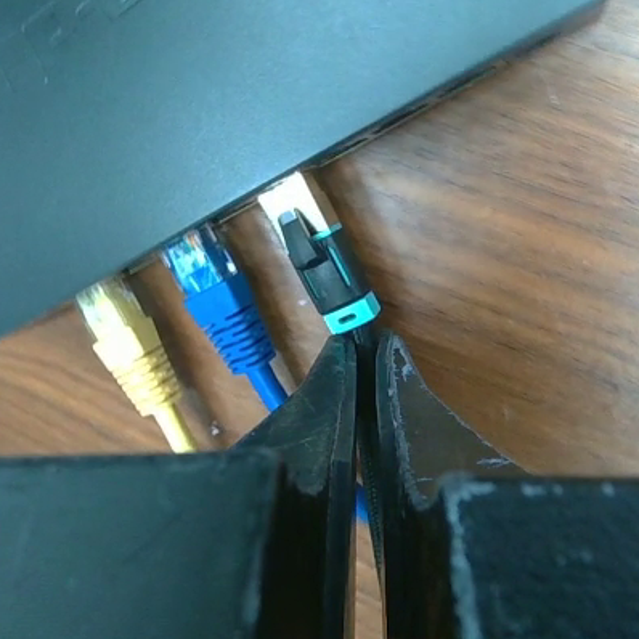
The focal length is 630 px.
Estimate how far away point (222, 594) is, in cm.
3.2
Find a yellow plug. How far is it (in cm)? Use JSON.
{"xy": [127, 344], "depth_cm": 15.5}
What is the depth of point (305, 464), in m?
0.077
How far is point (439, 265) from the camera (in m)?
0.144
